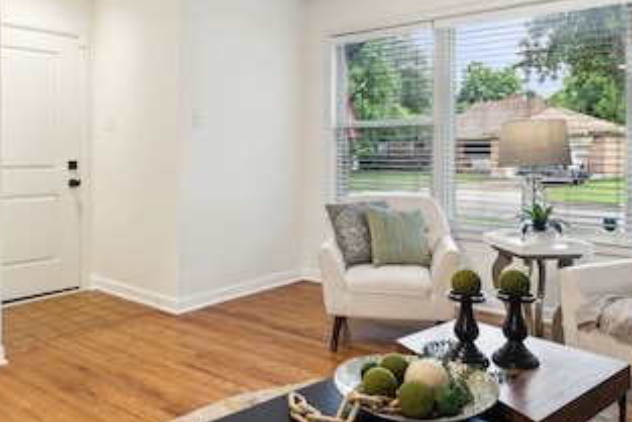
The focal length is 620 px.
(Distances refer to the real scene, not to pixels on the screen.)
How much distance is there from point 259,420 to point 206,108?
3.11 metres

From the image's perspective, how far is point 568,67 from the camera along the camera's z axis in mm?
4084

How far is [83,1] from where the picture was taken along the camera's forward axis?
15.6 feet

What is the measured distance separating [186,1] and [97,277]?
235cm

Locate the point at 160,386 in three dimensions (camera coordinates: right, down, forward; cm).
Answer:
(-77, 85, 309)

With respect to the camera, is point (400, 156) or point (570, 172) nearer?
point (570, 172)

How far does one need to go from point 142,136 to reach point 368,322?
2.11m

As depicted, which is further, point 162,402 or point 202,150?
point 202,150

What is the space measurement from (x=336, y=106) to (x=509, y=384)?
357 cm

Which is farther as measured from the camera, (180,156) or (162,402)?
(180,156)

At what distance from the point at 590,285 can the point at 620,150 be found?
134 cm

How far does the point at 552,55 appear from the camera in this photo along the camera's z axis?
4.13m

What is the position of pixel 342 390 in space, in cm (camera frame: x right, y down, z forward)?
(7, 50, 183)

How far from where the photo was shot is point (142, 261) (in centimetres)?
467

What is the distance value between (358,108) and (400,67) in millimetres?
505

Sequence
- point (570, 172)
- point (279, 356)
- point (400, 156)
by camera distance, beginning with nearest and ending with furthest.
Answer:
point (279, 356)
point (570, 172)
point (400, 156)

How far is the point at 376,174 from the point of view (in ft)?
16.8

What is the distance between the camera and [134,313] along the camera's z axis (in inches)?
172

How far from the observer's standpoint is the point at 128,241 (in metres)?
4.76

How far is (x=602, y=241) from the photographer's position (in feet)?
13.2

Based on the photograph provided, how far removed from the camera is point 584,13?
400 centimetres

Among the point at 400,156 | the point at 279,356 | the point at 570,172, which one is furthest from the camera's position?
the point at 400,156

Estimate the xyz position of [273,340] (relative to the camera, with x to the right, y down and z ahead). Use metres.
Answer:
(-0.27, 0.76, 3.81)
